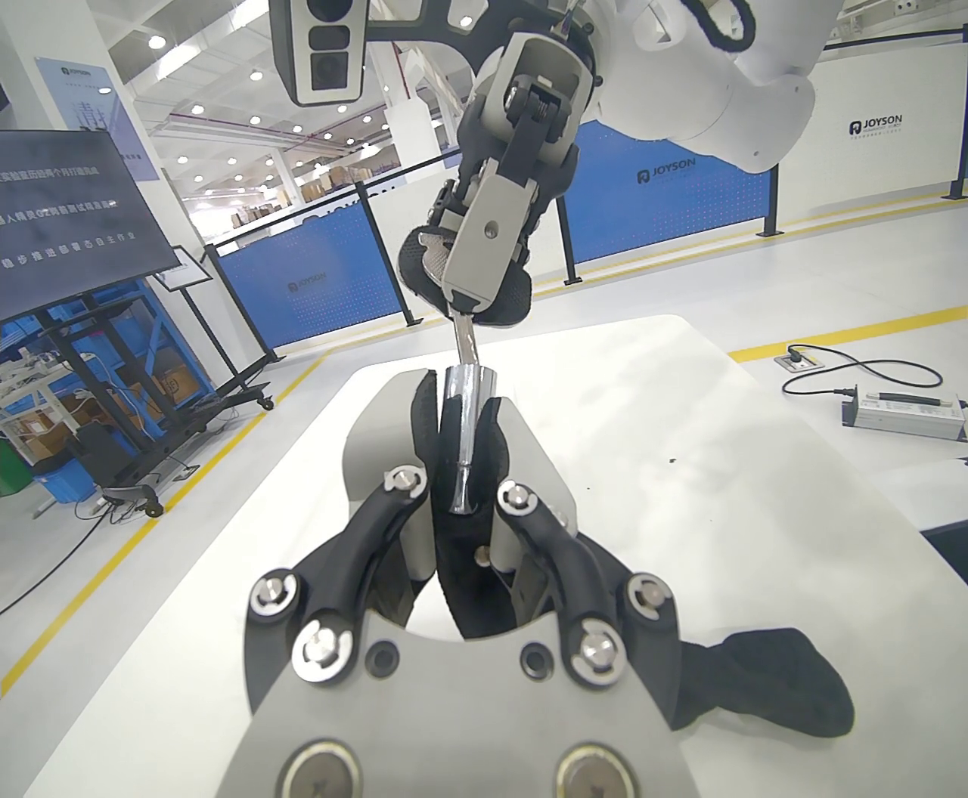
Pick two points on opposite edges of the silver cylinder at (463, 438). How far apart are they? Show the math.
Actual span ≈ 5.1 cm
Edges: (456, 513), (472, 364)
Apparent span = √((472 - 456)² + (513 - 364)²) = 150 px
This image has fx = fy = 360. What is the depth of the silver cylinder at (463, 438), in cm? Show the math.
Depth = focal length · actual span / apparent span = 360 · 5.1 / 150 = 12.2 cm
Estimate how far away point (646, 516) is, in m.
0.282
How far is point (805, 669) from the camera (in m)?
0.156
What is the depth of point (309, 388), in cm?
261.3
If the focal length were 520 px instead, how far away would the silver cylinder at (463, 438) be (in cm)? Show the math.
Depth = focal length · actual span / apparent span = 520 · 5.1 / 150 = 17.7 cm
